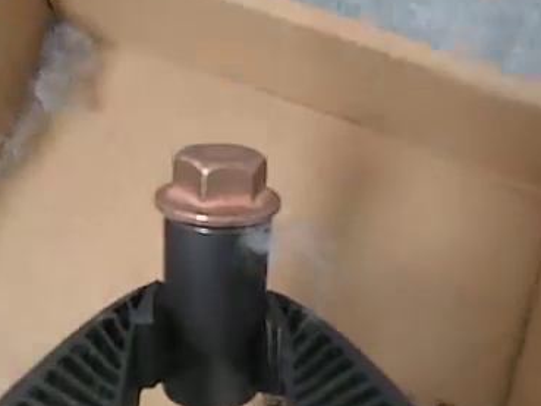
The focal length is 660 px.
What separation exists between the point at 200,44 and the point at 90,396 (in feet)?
0.397

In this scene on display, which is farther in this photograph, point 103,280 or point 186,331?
point 103,280

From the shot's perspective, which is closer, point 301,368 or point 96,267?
point 301,368

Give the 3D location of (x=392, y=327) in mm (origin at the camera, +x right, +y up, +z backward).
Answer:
(33, -34, -180)

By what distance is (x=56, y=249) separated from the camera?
0.187m

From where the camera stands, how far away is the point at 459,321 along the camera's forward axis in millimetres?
180

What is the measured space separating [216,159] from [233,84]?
0.094m

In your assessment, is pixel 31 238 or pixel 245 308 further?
pixel 31 238

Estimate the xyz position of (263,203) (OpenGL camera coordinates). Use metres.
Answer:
(-0.001, 0.000, -0.117)

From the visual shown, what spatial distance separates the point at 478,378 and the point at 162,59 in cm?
13.1

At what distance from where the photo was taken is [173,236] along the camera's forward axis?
0.376 ft

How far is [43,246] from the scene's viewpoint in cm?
18.7

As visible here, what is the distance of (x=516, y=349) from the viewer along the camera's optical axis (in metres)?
0.179

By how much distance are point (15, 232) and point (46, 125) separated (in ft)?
0.111

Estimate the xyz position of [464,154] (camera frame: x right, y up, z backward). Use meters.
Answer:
(0.055, 0.014, -0.190)

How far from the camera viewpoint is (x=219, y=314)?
11.8cm

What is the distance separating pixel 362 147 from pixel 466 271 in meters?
0.046

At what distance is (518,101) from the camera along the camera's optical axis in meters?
0.160

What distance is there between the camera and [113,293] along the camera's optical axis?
0.598 feet

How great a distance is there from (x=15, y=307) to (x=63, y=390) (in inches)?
3.68

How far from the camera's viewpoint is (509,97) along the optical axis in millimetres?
159
